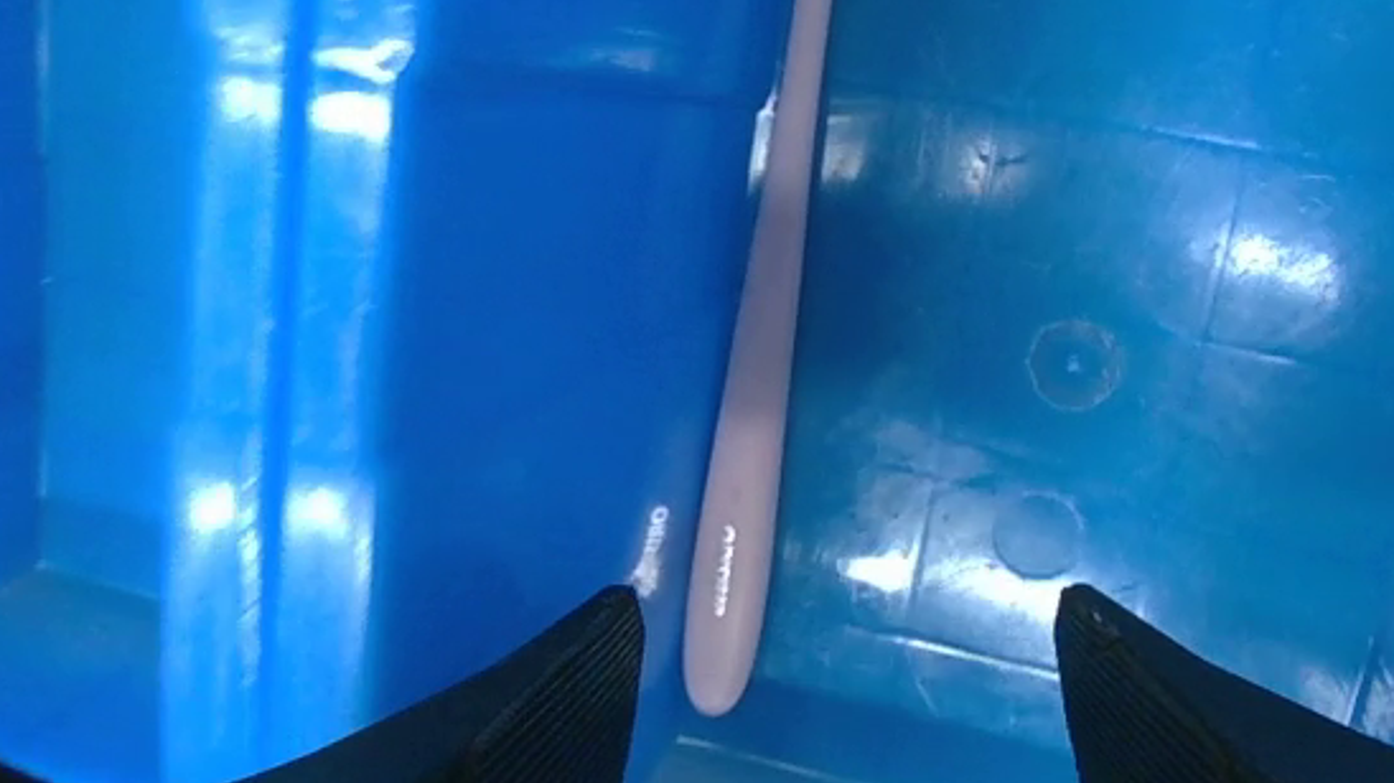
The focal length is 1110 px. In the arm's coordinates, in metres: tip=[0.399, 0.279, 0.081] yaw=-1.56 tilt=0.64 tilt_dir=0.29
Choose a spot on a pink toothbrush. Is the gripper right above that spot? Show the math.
Pink toothbrush: at (774, 268)
Where the gripper would land: (918, 478)
Error right in the image ~ -0.026 m
Error up in the image ~ 0.040 m
Image right, in the arm's axes = (cos(yaw), sin(yaw)) = (cos(-1.56), sin(-1.56)) = (0.011, -1.000)
Image up, in the arm's axes = (-sin(yaw), cos(yaw)) = (1.000, 0.011)
Move = error right * image right + error up * image up = -0.026 * (0.011, -1.000) + 0.040 * (1.000, 0.011) = (0.040, 0.026) m
New position = tip + move = (0.399, 0.279) + (0.040, 0.026) = (0.439, 0.305) m
Distance to move = sqrt(0.040**2 + 0.026**2) = 0.048 m
Lined up (within 0.02 m)? 0.048 >= 0.02, so no
